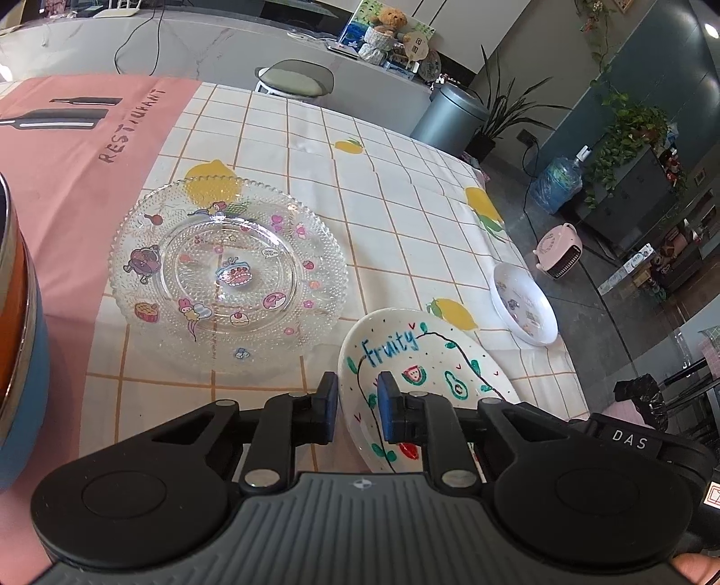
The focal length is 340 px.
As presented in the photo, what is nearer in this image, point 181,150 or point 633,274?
point 181,150

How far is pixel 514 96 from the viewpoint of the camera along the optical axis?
1445 millimetres

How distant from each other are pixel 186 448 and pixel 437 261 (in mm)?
264

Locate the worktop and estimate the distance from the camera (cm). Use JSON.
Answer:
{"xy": [405, 189], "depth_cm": 34.8}

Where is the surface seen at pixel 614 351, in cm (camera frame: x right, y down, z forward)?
(129.6, 25.7, 134.5)

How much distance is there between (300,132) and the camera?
33.1cm

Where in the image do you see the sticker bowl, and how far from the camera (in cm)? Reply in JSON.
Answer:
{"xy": [524, 303], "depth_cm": 31.6}

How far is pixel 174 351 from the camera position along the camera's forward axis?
0.492 feet

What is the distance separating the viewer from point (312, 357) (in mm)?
185

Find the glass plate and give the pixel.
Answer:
(227,269)

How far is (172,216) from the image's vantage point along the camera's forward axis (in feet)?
0.625

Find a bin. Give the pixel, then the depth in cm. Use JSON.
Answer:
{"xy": [450, 114], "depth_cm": 118.0}

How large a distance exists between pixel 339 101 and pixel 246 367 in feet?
4.578

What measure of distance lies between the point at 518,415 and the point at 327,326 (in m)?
0.133

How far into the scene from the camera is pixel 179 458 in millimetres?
61

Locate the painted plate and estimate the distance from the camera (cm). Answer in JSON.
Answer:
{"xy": [431, 360], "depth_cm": 20.1}

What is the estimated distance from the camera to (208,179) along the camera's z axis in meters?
0.208

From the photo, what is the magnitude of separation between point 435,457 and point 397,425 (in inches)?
1.30

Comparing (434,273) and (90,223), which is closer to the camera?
(90,223)

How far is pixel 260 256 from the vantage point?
8.18 inches

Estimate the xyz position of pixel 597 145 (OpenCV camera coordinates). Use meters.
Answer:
(1.704, -1.123, 1.787)

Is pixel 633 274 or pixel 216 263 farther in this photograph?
pixel 633 274
